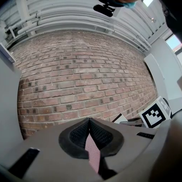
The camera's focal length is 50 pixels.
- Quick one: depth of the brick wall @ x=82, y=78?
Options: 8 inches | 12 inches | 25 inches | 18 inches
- 18 inches
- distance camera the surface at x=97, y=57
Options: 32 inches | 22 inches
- 22 inches
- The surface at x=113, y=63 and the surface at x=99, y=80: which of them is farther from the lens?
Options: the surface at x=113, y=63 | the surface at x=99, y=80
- the surface at x=113, y=63
